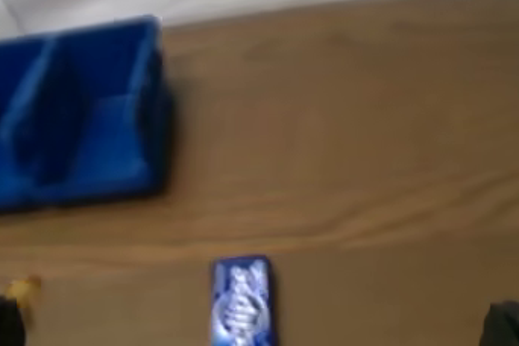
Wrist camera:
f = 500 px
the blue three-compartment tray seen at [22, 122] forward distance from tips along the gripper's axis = 264 mm
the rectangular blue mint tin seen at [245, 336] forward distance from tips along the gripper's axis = 128 mm
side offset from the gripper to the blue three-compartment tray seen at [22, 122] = left: 183 mm
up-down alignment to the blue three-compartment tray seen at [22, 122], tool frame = down: 86 mm
